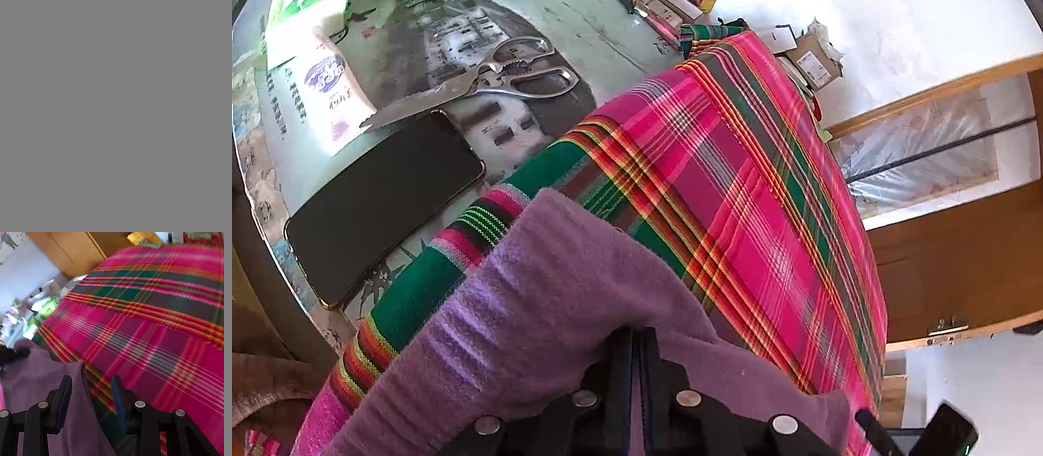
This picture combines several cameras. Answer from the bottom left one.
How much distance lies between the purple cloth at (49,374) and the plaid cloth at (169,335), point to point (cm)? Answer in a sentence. Going straight from the purple cloth at (49,374) to the plaid cloth at (169,335) covers 19.8 cm.
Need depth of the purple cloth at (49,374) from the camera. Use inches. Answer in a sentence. Looking through the camera, the purple cloth at (49,374) is about 8.2 in away.
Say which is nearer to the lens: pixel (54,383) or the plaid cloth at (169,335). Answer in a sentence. Depth-wise, of pixel (54,383) and the plaid cloth at (169,335), the nearer is the plaid cloth at (169,335).
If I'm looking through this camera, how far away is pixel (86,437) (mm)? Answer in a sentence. From the viewpoint of this photo, pixel (86,437) is 122 mm away.
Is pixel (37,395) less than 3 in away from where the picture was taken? nope
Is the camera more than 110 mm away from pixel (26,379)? yep
